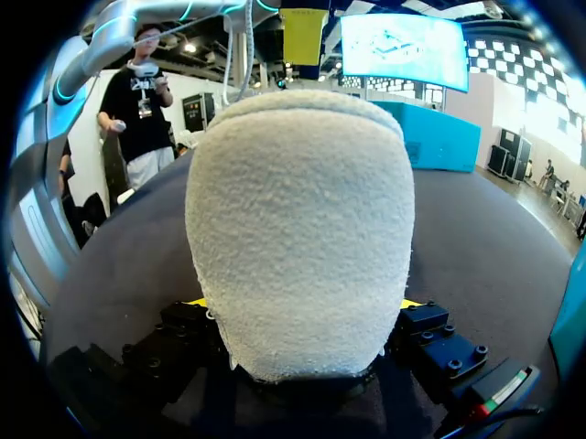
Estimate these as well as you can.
Query: How far back is the surface at (427, 155) relative to the surface at (181, 229), as seen by the camera in mm?
Result: 138 millimeters
Query: hey which is further back, the surface at (324, 101) or the surface at (180, 124)
Result: the surface at (180, 124)
Query: What's the range from the camera to the surface at (286, 196) in mm?
Result: 45 millimeters
Query: Give the depth of the surface at (187, 273) relative to the camera. (in mm)
Result: 150 millimeters
Query: Can you tell how far the surface at (305, 197) is from the camera in mm?
Result: 45 millimeters
